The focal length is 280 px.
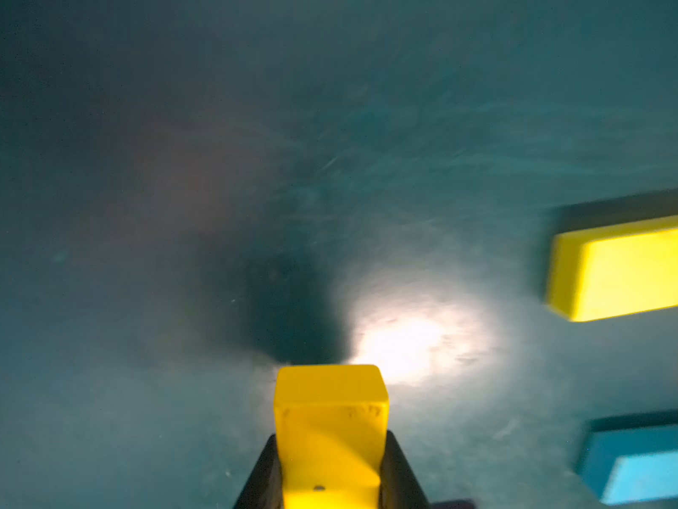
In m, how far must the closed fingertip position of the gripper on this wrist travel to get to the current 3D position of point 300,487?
0.017

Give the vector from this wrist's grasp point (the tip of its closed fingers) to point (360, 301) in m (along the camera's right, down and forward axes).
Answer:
(0.011, -0.038, 0.019)

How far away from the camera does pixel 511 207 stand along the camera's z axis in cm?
10.7

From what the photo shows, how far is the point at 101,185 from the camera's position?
9.1cm

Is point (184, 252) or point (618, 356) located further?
point (618, 356)

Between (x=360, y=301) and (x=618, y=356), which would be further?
(x=618, y=356)

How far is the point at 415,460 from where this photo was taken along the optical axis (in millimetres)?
137

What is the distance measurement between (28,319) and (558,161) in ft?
0.651

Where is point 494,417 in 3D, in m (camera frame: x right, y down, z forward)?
(0.074, 0.073, 0.134)

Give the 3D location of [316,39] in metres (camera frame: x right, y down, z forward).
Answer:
(-0.007, -0.059, 0.087)

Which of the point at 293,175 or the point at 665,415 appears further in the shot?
the point at 665,415

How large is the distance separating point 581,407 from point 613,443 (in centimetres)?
2.3

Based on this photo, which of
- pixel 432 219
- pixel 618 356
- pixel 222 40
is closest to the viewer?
pixel 222 40

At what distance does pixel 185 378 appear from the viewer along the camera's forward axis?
112 millimetres

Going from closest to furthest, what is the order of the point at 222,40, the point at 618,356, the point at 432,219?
the point at 222,40
the point at 432,219
the point at 618,356

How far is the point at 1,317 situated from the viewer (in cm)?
9.8

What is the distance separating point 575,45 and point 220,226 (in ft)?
0.413

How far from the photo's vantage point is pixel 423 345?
119 millimetres

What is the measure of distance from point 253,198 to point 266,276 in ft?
0.087

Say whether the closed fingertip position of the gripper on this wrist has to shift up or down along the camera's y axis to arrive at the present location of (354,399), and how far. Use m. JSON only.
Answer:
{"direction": "up", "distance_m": 0.017}

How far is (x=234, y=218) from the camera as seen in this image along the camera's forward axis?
98 millimetres

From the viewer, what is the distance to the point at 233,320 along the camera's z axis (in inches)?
4.24

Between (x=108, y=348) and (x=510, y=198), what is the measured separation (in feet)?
0.527

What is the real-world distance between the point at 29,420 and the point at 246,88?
5.98 inches

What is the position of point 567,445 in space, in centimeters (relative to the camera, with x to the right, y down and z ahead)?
(11.7, 9.2, 14.5)

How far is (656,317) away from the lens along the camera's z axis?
0.128m

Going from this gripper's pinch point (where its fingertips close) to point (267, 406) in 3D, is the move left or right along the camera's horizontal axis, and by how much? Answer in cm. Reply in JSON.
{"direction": "left", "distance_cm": 2.8}
